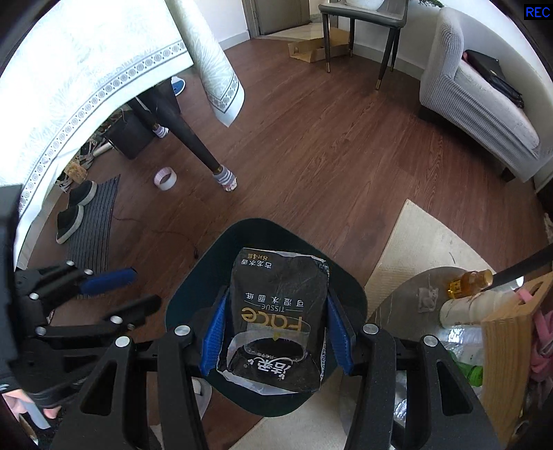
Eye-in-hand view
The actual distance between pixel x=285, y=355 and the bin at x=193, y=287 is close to 23.4 centimeters.
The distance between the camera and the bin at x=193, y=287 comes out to 28.7 centimeters.
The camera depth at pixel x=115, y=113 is 60.1 centimeters.
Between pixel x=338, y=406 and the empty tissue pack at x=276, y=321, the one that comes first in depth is the empty tissue pack at x=276, y=321.
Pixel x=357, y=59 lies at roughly 99.2 centimeters from the camera.
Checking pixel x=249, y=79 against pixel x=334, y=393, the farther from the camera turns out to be pixel x=249, y=79.
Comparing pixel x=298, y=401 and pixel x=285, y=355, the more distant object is pixel x=298, y=401.
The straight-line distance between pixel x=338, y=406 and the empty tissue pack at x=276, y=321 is 51.6 centimeters.
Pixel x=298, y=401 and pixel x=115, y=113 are 109.0 centimeters apart.
